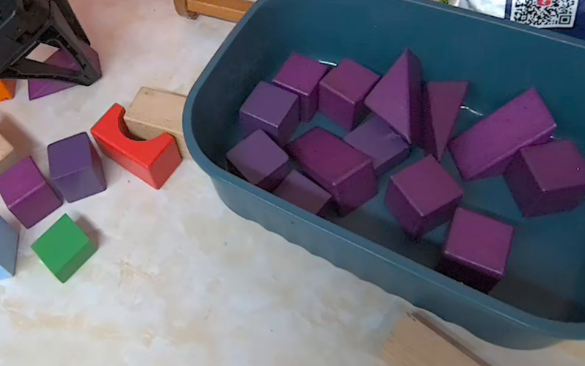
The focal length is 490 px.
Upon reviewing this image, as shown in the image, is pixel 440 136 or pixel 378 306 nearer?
pixel 378 306

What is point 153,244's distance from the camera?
31.6 cm

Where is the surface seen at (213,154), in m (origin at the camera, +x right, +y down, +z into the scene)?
(-0.055, -0.018, 0.325)

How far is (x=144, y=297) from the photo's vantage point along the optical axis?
0.976ft

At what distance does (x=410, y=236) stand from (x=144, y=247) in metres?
0.166

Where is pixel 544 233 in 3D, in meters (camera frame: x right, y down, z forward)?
(0.141, 0.027, 0.320)

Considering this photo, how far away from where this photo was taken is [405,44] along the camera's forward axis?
0.352 m

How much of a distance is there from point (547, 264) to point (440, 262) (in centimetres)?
6.6

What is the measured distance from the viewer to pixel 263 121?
0.328 metres

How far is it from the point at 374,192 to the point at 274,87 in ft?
0.303

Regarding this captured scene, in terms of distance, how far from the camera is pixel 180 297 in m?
0.298

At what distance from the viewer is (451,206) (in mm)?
302

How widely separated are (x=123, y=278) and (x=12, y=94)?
0.639 feet

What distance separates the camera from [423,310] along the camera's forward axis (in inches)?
11.76

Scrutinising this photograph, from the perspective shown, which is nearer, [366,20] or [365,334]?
[365,334]

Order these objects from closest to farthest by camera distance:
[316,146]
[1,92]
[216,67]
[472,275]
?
[472,275]
[216,67]
[316,146]
[1,92]

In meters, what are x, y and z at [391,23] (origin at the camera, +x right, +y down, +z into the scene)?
(0.061, -0.099, 0.345)

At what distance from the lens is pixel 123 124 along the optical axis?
0.340 metres

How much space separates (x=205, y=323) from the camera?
29.1cm

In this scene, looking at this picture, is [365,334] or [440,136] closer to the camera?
[365,334]

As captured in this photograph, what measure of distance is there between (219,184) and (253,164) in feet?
0.135

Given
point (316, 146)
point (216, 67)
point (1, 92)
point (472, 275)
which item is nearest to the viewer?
point (472, 275)

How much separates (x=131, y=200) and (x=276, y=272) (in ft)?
0.368
